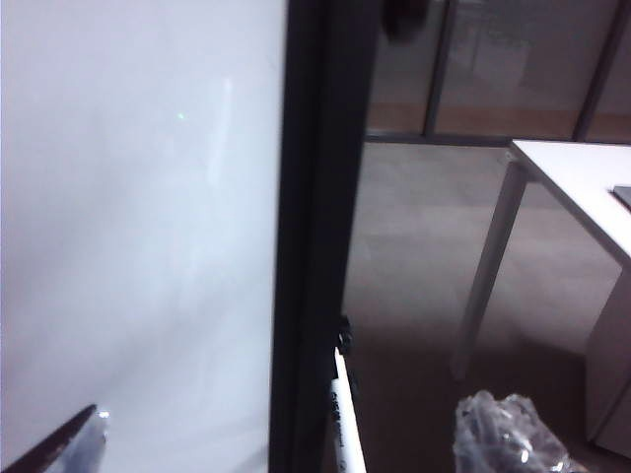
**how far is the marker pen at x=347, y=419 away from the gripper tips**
Distance from the claw tips to the marker pen at x=347, y=419 is estimated at 8 in.

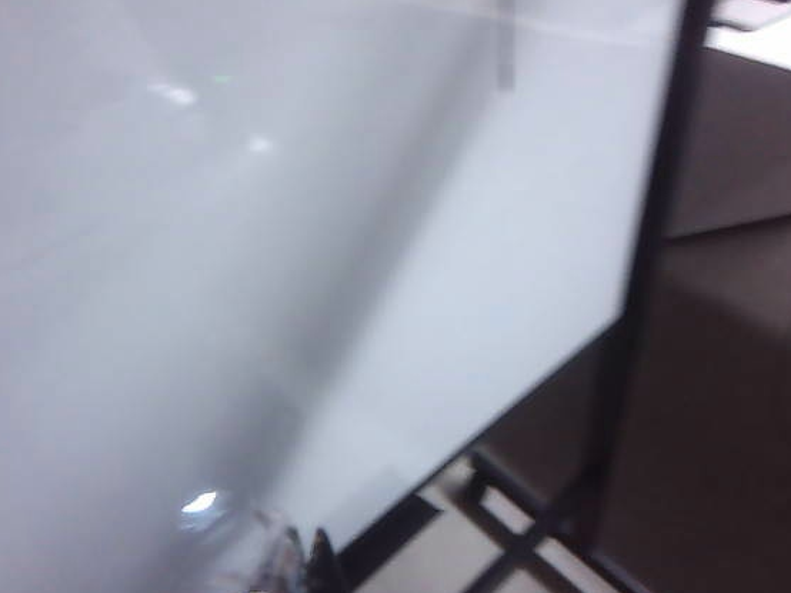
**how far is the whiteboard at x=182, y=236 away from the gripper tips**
Distance from the claw tips to the whiteboard at x=182, y=236 is estimated at 10 in.

